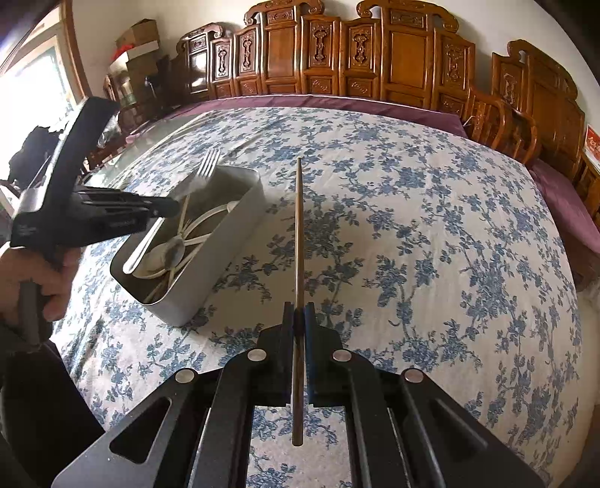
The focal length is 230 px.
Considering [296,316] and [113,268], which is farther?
[113,268]

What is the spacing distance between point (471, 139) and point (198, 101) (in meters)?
1.770

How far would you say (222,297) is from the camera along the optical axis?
23.6 cm

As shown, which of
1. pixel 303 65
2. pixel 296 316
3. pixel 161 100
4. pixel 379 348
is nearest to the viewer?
pixel 296 316

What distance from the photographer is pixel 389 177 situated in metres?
0.334

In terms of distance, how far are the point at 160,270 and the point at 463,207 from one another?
43.0 cm

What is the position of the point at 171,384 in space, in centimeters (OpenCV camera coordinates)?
(-4.2, 4.4, 5.9)

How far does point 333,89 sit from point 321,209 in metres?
1.103

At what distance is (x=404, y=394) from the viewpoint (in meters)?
0.059

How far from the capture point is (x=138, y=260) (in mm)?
207

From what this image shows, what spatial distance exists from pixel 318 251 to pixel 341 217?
0.062 meters

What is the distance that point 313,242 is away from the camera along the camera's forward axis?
26.9 cm

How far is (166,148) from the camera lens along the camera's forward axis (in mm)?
533

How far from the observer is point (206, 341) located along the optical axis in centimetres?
20.6

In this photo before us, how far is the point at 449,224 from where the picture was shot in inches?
10.46

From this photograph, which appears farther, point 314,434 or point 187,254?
point 187,254

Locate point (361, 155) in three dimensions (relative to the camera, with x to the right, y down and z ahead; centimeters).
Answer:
(11.3, -17.8, 38.1)

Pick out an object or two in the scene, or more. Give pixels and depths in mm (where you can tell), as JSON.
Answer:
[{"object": "tablecloth", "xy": [432, 243], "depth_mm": 250}, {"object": "single chopstick", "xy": [299, 225]}]
